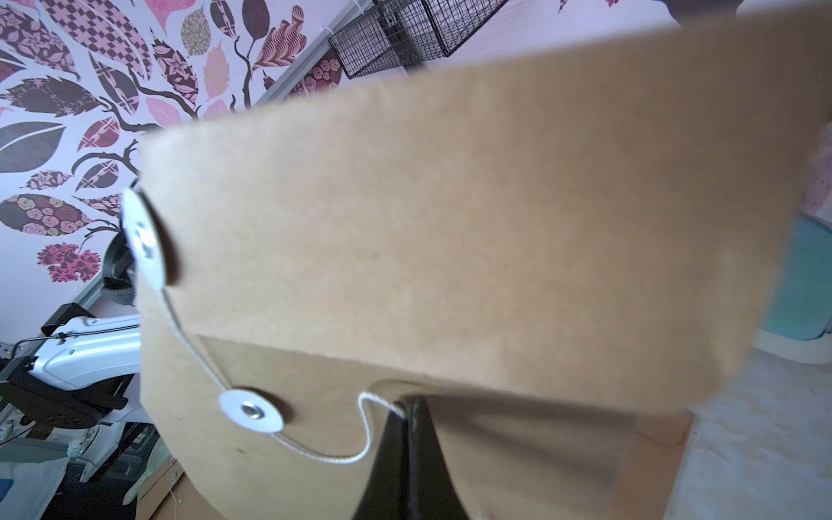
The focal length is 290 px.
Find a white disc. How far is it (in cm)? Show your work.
Pixel: (244, 405)
Endpoints: (219, 396), (283, 425)
Size in pixels = √((283 − 219)² + (425 − 396)²) = 70 px
Actual size ≈ 2.8 cm
Depth = focal length × actual size ÷ size in pixels = 290 × 2.8 ÷ 70 = 11.6 cm
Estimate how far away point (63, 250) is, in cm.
56.4
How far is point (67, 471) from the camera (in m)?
1.022
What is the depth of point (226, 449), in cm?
14.8
